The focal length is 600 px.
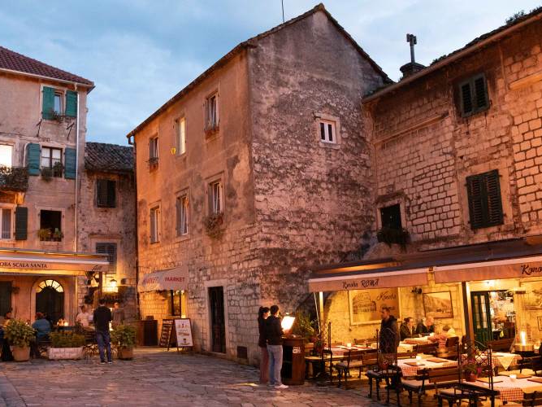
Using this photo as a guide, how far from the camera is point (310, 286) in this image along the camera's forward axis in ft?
45.4

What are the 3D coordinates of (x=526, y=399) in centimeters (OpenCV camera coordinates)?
(310, 238, 749)

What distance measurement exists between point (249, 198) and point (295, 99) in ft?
10.4

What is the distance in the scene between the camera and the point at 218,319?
17.0m

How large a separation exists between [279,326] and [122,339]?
222 inches

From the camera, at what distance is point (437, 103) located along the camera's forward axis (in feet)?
51.2

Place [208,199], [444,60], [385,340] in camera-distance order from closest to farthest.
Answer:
[385,340] < [444,60] < [208,199]

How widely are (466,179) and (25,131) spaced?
15.8 m

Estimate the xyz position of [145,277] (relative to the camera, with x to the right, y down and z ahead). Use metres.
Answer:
(-3.94, 2.32, 18.57)

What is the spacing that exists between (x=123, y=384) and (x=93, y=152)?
49.4ft

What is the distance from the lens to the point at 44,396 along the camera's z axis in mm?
9315

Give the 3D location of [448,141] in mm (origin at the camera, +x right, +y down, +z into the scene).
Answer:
(4433, -1561, 15320)

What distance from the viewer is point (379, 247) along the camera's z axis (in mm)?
16218

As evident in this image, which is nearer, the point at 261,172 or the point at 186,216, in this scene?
the point at 261,172

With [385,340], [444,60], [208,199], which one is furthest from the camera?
[208,199]

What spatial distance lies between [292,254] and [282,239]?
484 millimetres

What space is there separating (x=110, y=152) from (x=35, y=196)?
4.32m

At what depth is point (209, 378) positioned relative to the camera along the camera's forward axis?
1243 centimetres

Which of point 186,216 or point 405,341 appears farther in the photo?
point 186,216

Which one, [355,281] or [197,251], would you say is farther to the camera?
[197,251]

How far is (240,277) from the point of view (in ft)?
51.3

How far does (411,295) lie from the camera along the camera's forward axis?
54.2ft

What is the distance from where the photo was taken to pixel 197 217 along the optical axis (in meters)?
18.0
